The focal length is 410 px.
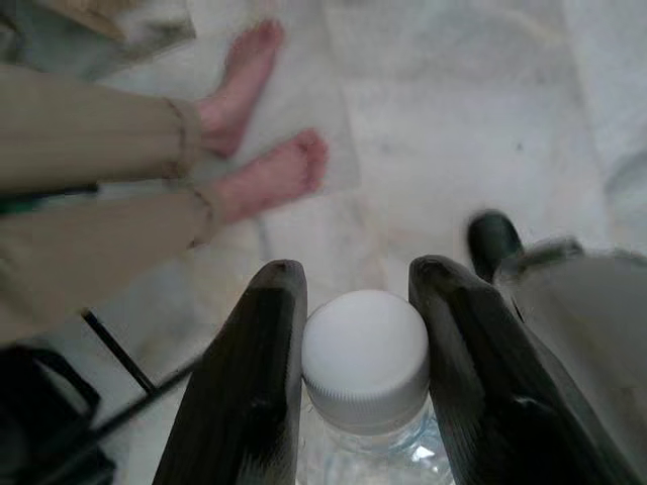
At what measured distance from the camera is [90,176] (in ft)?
1.511

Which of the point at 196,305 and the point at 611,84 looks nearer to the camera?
the point at 611,84

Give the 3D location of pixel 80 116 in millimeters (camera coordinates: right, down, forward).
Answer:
(-262, -131, 427)

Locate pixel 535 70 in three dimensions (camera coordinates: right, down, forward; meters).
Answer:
(0.288, -0.238, 0.565)

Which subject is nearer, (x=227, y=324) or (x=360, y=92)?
(x=227, y=324)

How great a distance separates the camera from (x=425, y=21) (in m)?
0.600

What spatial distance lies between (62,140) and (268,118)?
1.072 ft

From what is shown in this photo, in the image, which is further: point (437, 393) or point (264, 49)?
point (264, 49)

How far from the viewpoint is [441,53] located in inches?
23.42

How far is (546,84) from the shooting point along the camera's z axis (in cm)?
56.2

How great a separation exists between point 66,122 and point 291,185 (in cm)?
31.0

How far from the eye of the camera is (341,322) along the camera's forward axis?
3.39 inches

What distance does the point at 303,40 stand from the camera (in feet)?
2.144

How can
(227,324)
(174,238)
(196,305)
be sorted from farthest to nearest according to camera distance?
(196,305)
(174,238)
(227,324)

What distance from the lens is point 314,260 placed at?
2.129ft

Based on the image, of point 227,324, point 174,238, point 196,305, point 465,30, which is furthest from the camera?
point 196,305

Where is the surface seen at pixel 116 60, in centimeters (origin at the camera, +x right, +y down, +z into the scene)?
(-40.9, -34.9, 78.2)

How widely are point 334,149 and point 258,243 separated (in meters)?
0.198

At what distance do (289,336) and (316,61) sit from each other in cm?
65.3

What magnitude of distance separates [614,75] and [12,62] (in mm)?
1101

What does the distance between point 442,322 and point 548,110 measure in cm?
59.7

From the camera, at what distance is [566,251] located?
0.278 metres

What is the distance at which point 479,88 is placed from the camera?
583 millimetres
